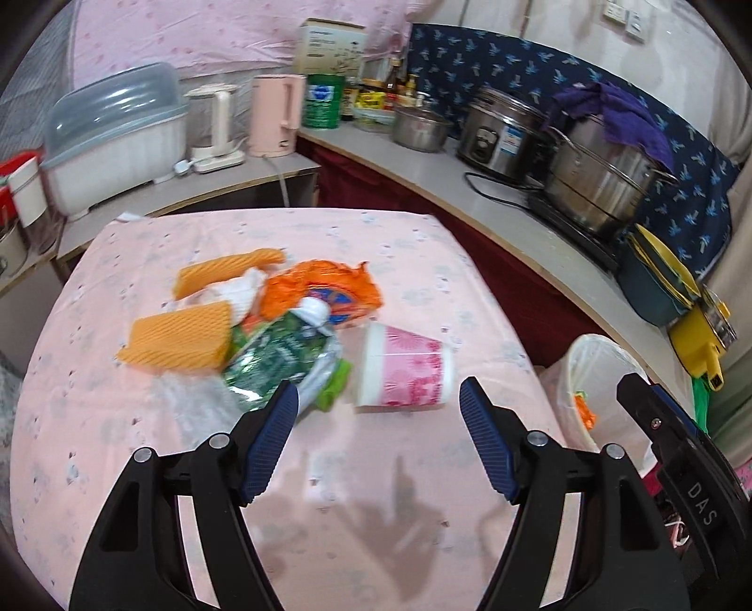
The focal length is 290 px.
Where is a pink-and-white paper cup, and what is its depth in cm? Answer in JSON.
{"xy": [404, 369], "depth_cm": 24.2}
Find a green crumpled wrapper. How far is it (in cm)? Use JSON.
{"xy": [278, 357], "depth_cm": 22.9}
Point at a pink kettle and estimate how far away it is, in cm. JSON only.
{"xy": [275, 114], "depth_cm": 61.0}
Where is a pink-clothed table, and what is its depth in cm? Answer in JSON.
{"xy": [329, 451], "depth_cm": 21.6}
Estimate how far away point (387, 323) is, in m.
0.327
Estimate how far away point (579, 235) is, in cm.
52.6
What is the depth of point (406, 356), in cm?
24.8
